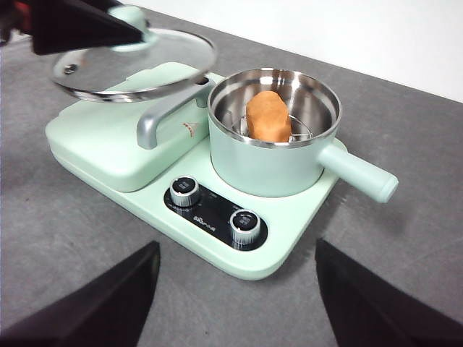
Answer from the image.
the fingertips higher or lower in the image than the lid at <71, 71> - Lower.
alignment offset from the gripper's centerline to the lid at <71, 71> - Left: 19.2cm / up: 4.3cm.
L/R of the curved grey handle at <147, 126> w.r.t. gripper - Left.
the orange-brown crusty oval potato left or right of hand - Right.
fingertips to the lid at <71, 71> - 35.3cm.
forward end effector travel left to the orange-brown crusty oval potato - 26.3cm.
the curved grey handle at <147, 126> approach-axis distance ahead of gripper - 27.1cm.
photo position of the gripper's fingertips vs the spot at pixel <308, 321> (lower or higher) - Higher.
